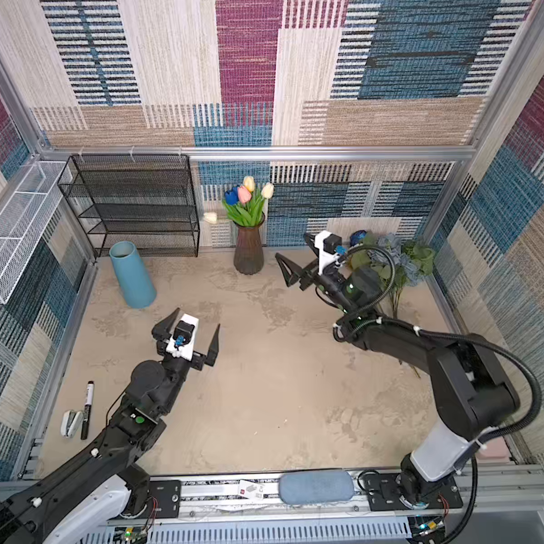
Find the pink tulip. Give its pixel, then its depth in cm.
(245, 215), 99.4 cm
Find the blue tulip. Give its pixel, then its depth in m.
(230, 200), 0.959 m
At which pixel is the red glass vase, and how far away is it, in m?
(248, 259), 1.138 m
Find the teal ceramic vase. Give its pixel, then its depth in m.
(138, 290), 1.050 m
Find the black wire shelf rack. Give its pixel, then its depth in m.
(148, 202), 1.121 m
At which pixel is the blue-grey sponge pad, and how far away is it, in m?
(301, 486), 0.735 m
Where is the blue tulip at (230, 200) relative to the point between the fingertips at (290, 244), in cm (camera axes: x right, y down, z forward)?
-14.7, -13.9, 14.5
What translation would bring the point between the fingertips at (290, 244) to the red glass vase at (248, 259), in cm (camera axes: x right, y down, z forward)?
-9.5, 1.4, 32.4
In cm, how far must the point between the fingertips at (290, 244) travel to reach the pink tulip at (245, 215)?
23.4
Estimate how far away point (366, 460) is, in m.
0.80
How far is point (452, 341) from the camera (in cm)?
52.6
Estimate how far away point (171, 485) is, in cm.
75.8
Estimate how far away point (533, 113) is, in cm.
78.8
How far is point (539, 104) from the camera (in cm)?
77.5
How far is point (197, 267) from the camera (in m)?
1.18
